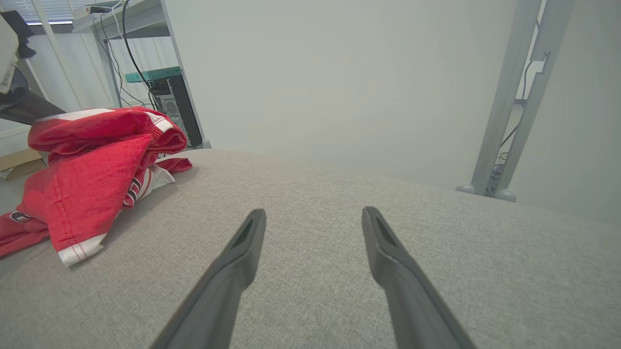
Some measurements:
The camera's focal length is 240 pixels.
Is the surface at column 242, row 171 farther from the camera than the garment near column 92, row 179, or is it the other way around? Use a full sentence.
Between the surface at column 242, row 171 and the garment near column 92, row 179, the one lying at greater depth is the surface at column 242, row 171.
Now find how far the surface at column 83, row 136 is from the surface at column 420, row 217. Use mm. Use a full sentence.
Between the surface at column 420, row 217 and the surface at column 83, row 136, the distance is 358 mm.
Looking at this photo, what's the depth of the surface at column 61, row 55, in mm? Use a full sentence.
The camera's distance to the surface at column 61, row 55 comes out to 1472 mm.
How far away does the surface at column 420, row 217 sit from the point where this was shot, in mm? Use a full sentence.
The camera depth at the surface at column 420, row 217 is 224 mm.
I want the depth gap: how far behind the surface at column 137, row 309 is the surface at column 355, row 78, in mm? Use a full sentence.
The range offset of the surface at column 355, row 78 beyond the surface at column 137, row 309 is 367 mm.
